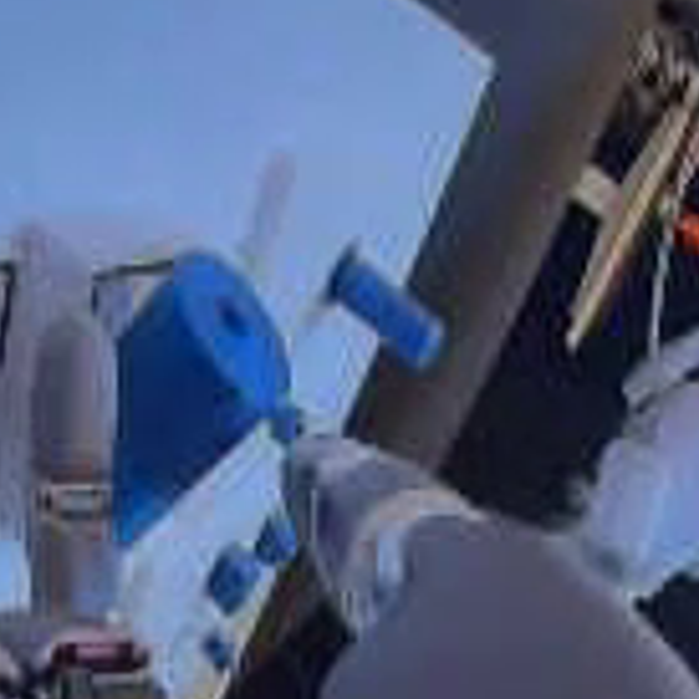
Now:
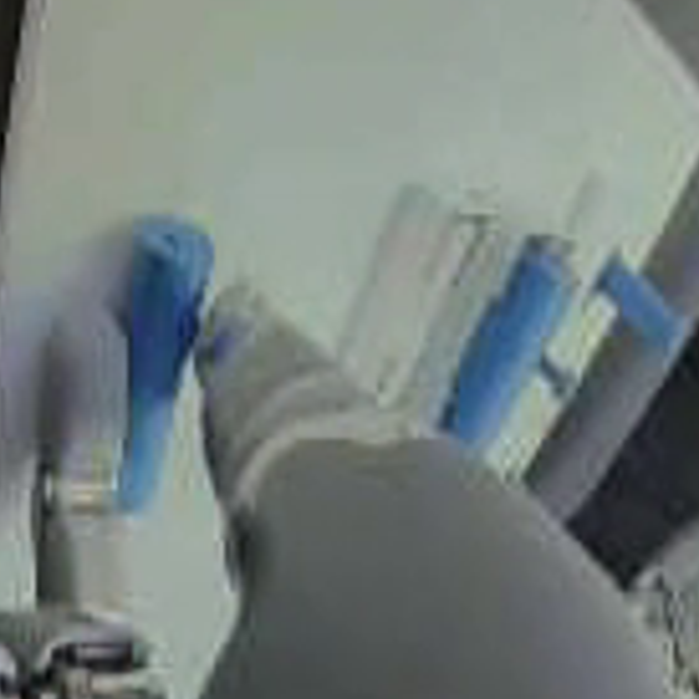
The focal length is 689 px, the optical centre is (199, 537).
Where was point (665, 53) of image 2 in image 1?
out of view
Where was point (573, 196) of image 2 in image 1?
[256, 190]
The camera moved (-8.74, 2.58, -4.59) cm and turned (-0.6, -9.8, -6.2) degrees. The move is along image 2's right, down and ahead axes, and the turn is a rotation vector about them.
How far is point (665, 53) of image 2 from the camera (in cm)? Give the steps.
Same point in image 1: out of view, so can't triangulate
Estimated depth ≈ 21.6 cm
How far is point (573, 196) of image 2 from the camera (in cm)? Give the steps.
Same point in image 1: (256, 190)
Lens distortion: too large to triangulate
Estimated depth ≈ 23.3 cm
